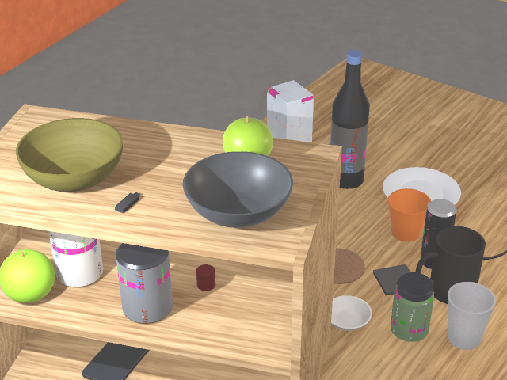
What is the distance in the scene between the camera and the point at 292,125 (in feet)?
6.17

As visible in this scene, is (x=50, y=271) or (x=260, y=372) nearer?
(x=50, y=271)

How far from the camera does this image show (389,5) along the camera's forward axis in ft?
15.98

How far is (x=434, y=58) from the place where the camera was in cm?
436.6

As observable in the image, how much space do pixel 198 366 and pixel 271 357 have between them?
27.6cm

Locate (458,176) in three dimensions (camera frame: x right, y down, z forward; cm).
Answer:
(44.3, -3.0, 195.1)

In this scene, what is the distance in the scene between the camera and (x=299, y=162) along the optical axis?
129.5cm

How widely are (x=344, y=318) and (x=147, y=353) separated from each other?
351 mm

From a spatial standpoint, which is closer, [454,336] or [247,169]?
[247,169]

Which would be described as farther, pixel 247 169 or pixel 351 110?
pixel 351 110

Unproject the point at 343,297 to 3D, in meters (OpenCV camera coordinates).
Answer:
(0.161, 0.192, 1.610)

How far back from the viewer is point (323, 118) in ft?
7.05

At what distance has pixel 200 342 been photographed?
4.167 feet

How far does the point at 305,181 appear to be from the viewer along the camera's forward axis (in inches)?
49.46

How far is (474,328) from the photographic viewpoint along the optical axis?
1.49 m

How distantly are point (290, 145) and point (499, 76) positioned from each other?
3.13m

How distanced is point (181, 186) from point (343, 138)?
2.191ft
